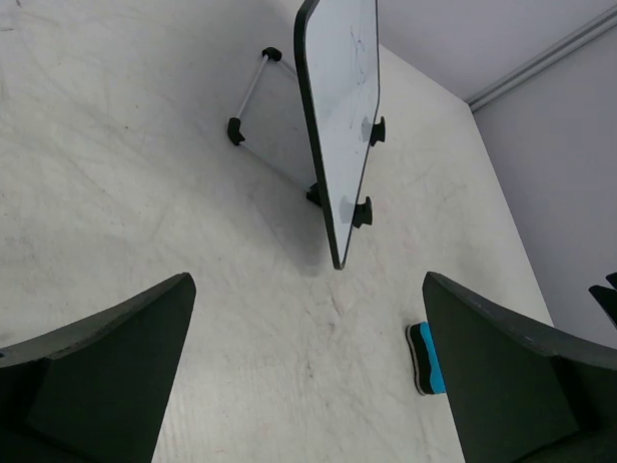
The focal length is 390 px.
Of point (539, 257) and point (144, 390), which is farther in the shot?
point (539, 257)

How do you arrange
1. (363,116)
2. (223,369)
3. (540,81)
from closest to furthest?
(223,369)
(363,116)
(540,81)

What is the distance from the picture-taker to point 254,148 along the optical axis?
14.48 inches

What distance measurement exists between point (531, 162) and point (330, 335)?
0.72 m

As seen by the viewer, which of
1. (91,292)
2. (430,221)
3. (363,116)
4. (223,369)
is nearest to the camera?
(91,292)

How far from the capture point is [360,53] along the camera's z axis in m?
0.37

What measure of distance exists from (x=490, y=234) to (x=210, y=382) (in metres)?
0.60

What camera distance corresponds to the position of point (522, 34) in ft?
2.58

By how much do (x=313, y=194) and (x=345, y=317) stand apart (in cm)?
12.3

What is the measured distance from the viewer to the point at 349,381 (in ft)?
1.10

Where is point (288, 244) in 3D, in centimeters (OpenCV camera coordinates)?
(-1.7, 1.1, 35.1)

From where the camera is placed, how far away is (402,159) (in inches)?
22.50

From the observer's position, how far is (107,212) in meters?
0.25

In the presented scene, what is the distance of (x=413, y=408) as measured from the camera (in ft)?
1.24

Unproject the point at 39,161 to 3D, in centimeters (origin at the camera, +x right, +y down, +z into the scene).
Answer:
(-16.2, -4.2, 23.7)

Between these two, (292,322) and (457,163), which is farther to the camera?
(457,163)

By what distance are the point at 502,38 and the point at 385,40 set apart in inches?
10.14

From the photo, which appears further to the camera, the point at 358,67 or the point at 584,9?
the point at 584,9

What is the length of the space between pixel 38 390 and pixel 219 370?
0.677ft

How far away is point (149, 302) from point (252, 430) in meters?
0.19

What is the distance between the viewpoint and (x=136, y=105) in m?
0.30

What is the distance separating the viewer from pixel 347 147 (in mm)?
337

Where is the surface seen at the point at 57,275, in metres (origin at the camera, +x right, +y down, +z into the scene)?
(-0.141, 0.024, 0.220)
